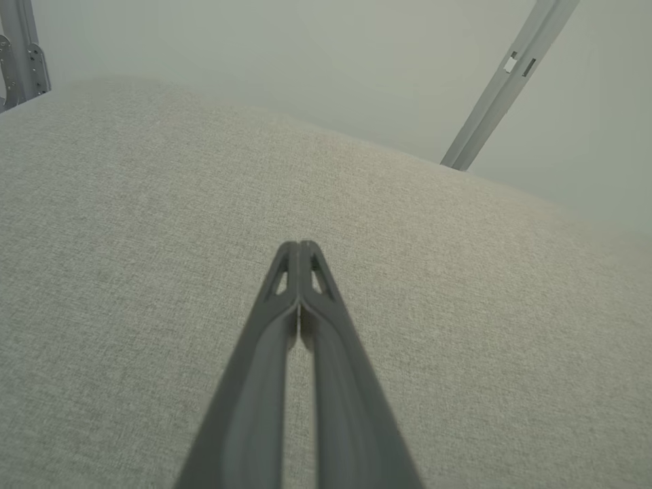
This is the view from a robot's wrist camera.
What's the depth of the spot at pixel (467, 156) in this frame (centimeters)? 80.6 centimeters
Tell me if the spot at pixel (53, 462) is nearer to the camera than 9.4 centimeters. nope
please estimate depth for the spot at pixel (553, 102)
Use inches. 28.2 inches
